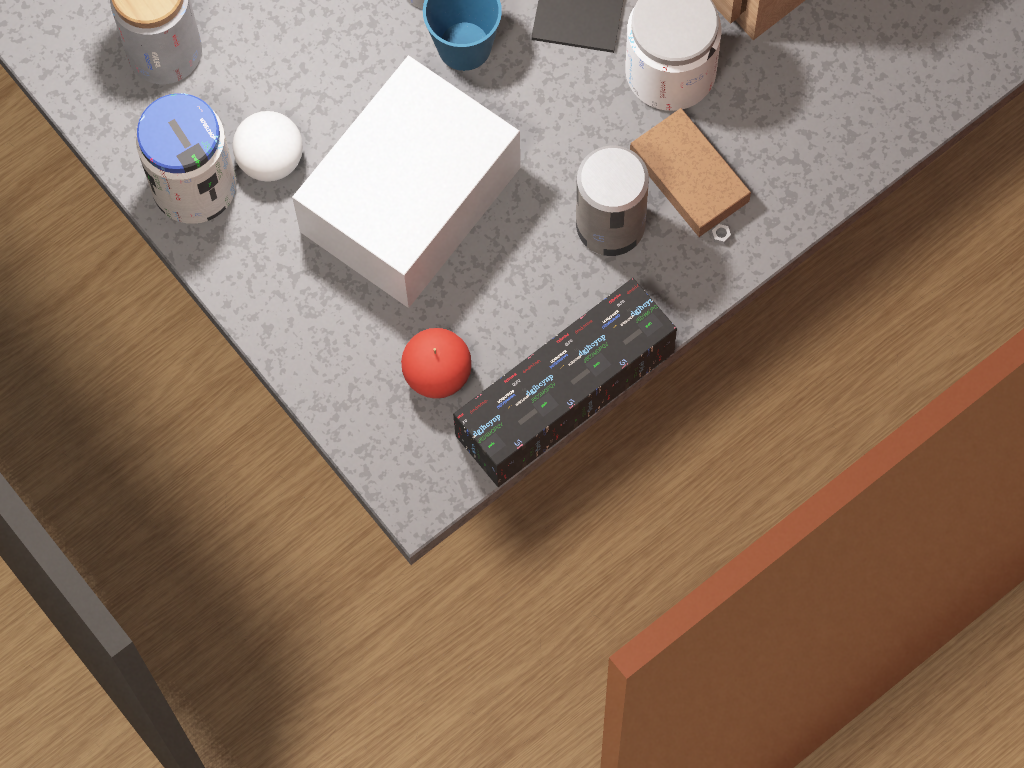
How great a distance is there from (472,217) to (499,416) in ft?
0.71

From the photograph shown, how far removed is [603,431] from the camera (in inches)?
137.01

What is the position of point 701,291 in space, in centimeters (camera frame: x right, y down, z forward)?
(17.9, -8.8, 283.8)

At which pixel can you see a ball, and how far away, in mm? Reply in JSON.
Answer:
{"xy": [267, 146], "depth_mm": 2821}

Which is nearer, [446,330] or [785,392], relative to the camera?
[446,330]

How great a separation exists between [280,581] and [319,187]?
0.77 meters

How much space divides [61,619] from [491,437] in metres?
0.50

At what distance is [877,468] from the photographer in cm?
217.5

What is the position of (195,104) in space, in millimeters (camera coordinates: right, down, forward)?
(-291, -257, 2756)

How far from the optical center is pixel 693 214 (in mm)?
2835

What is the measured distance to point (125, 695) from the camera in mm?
2740

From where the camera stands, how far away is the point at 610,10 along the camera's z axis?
2.92 m

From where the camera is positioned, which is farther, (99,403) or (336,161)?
(99,403)

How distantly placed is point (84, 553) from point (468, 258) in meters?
0.81

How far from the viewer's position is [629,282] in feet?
9.08

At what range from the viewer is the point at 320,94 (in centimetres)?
290.7

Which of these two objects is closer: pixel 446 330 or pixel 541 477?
pixel 446 330

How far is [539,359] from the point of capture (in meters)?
2.75

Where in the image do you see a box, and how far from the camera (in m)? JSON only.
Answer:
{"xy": [565, 382], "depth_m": 2.738}
